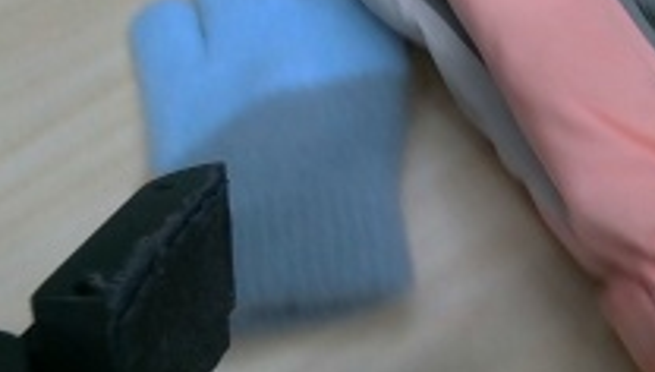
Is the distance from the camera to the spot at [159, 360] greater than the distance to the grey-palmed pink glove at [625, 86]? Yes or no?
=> no
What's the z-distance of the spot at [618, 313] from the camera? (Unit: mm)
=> 138
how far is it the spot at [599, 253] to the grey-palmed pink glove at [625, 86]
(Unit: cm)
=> 3.6
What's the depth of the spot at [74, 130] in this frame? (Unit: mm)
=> 196
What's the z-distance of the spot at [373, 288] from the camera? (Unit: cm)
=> 15.1
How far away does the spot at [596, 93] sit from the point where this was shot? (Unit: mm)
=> 137
